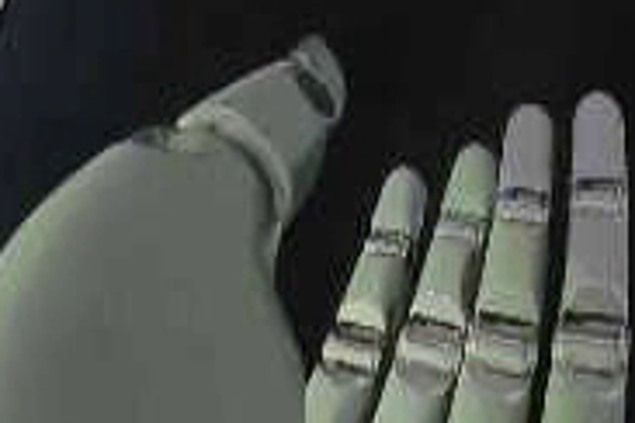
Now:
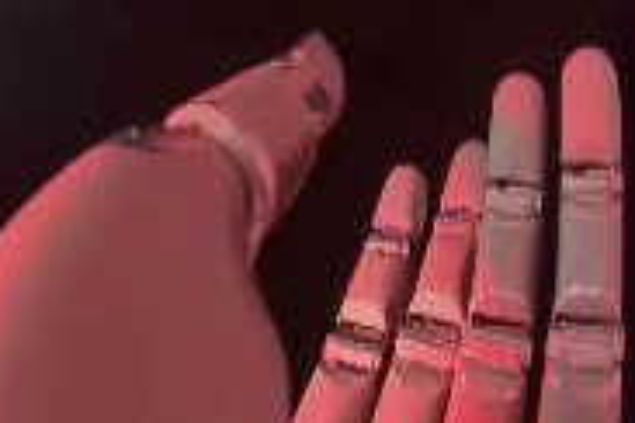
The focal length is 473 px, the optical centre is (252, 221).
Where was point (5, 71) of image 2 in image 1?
[49, 98]
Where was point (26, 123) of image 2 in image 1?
[73, 150]
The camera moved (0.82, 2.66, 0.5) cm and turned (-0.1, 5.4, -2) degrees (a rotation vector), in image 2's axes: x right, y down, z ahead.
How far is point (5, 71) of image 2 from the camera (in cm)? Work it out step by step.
In image 1: (49, 98)
Lens distortion: too large to triangulate
Estimated depth ≈ 97.2 cm
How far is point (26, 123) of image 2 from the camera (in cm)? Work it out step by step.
In image 1: (73, 150)
Lens distortion: too large to triangulate
Estimated depth ≈ 90.2 cm
